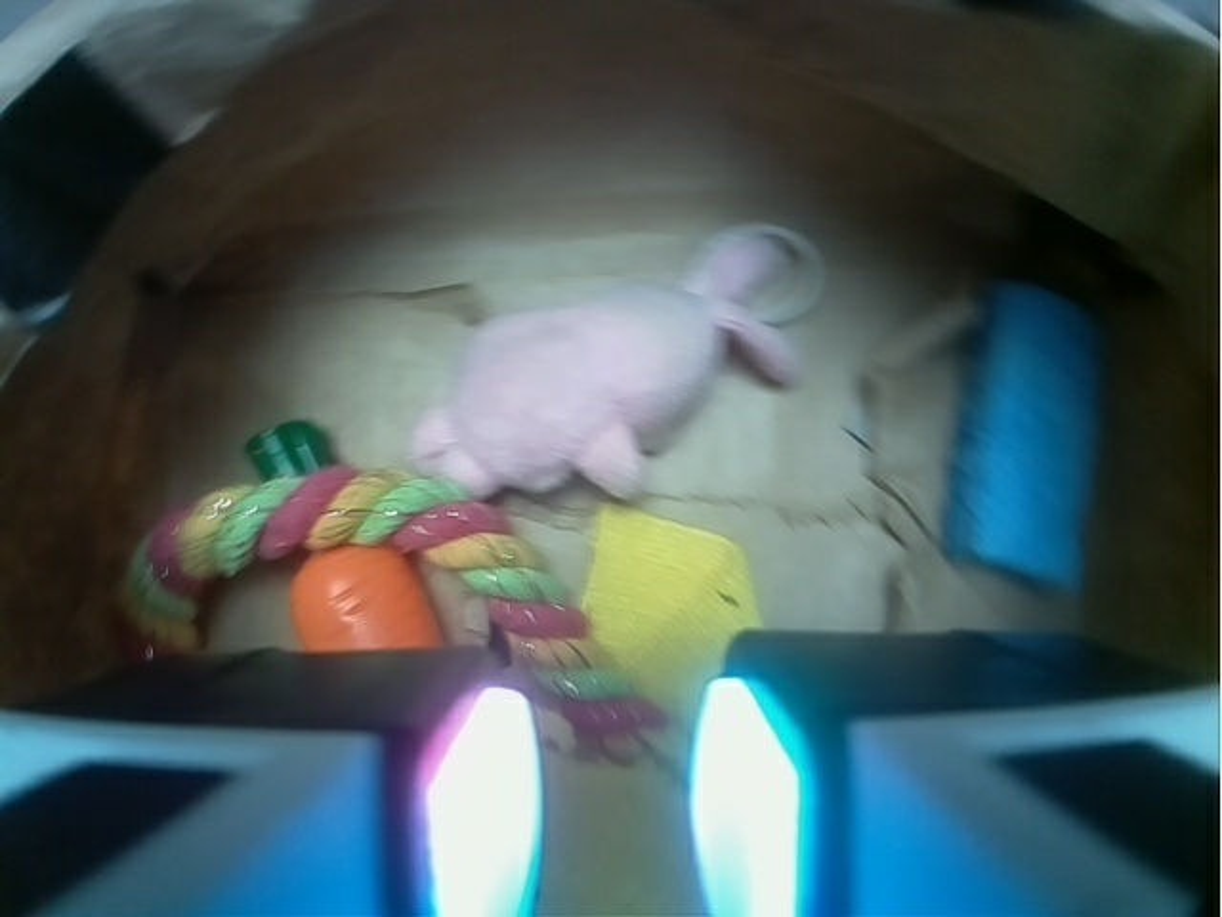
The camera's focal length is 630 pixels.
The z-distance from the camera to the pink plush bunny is 14 centimeters.
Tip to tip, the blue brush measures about 7 centimeters.
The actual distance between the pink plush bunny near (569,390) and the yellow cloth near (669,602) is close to 6 centimeters.
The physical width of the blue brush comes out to 3 centimeters.
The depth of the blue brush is 15 centimeters.
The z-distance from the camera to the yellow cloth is 16 centimeters.
